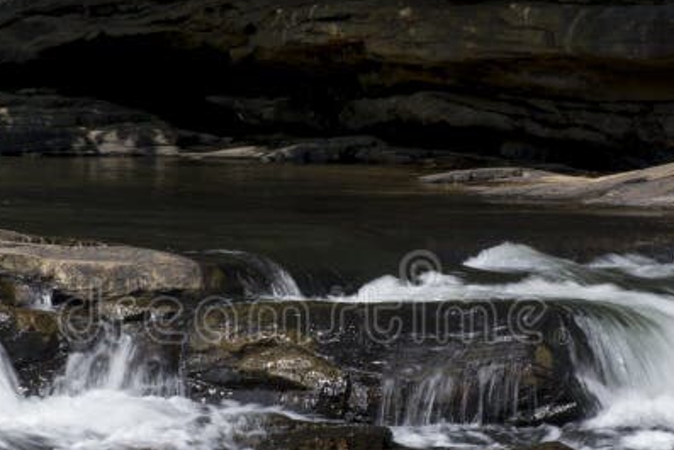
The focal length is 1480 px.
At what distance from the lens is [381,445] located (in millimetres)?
8602

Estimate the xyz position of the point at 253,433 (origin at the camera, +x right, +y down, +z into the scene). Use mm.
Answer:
(-490, 1229, 8671)

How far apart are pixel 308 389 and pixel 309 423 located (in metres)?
0.59

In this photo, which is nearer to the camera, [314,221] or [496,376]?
[496,376]

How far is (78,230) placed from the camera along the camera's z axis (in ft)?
41.2

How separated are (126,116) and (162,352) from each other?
14014 millimetres

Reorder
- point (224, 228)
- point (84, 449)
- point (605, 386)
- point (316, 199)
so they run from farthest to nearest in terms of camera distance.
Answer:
point (316, 199) → point (224, 228) → point (605, 386) → point (84, 449)

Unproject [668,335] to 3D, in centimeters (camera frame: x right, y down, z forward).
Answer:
(242, 81, 1083)

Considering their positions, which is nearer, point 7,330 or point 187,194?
point 7,330

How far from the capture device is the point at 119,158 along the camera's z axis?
21492mm

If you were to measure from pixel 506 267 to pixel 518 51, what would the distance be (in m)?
8.98

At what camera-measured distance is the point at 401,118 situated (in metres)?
22.8

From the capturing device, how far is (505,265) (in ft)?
40.5

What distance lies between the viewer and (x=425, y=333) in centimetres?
999

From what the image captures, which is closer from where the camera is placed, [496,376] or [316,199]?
[496,376]

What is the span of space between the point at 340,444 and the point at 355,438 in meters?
0.10

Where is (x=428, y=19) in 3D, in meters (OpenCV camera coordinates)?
(1.30, -2.92, 21.30)

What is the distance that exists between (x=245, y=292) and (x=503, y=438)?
249 centimetres

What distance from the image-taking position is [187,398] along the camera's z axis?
9514 mm

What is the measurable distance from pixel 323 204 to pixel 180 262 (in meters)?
4.98

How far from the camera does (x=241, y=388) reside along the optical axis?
31.1 feet

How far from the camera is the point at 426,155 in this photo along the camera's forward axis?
72.5 ft

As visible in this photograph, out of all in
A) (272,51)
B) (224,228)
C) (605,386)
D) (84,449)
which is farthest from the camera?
(272,51)
